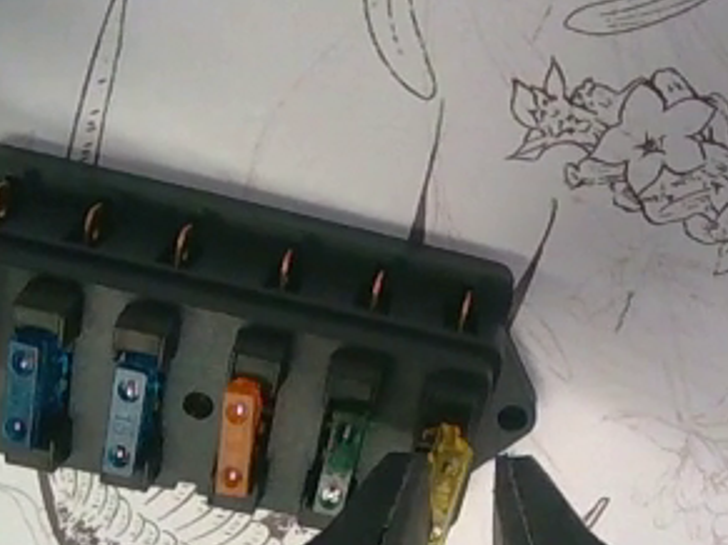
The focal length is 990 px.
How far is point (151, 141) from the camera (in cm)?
16.7
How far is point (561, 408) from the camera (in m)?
0.19
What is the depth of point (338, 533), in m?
0.11
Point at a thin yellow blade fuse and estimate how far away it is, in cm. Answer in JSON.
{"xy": [449, 446], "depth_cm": 15.9}
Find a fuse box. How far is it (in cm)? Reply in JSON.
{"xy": [131, 328], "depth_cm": 15.3}
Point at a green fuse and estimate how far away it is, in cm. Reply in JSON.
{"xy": [348, 426], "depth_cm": 15.9}
